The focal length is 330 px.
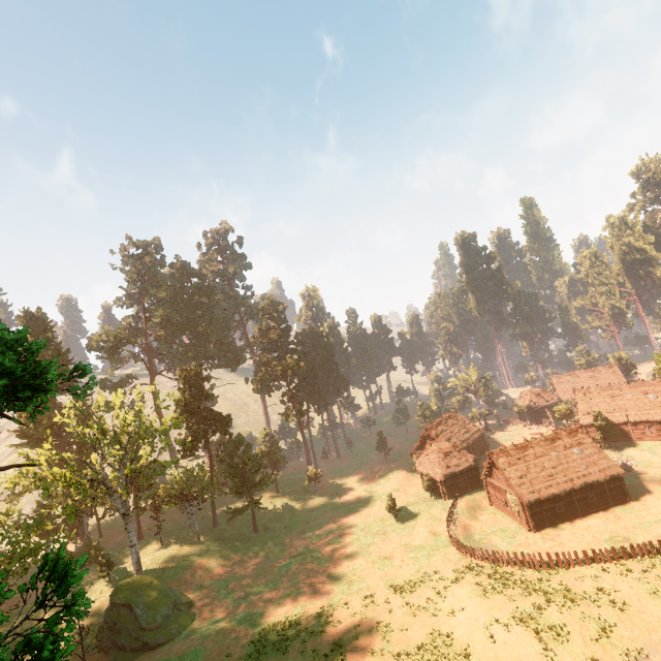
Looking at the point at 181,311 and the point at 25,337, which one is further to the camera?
the point at 181,311

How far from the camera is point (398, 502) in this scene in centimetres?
4838

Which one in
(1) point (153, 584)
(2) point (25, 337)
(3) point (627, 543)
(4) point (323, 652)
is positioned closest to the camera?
(2) point (25, 337)

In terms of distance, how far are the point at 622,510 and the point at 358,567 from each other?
29.1m

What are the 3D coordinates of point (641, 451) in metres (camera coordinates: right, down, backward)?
(44.22, 17.23, -46.94)

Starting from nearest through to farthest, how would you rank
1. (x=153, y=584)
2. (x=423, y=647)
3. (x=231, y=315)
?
(x=423, y=647), (x=153, y=584), (x=231, y=315)

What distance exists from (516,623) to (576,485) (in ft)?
68.4

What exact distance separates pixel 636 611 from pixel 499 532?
57.7 ft

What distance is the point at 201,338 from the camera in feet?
222

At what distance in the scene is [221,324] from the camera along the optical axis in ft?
228

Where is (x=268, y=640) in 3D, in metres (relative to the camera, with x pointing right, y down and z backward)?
(-5.19, 25.79, -27.47)

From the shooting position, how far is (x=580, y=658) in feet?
62.4

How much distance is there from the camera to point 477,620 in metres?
23.8

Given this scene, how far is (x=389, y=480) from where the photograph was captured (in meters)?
56.2

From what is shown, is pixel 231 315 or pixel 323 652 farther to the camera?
pixel 231 315

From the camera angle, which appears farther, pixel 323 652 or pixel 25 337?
pixel 323 652

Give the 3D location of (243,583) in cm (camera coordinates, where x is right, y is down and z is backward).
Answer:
(-988, 2858, -3741)

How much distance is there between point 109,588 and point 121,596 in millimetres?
8251

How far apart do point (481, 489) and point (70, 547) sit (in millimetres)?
65816

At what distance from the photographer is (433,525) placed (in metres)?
39.8

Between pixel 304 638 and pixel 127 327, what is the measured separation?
62785 mm

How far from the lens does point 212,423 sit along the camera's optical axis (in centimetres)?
5128

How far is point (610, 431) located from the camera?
49.6m
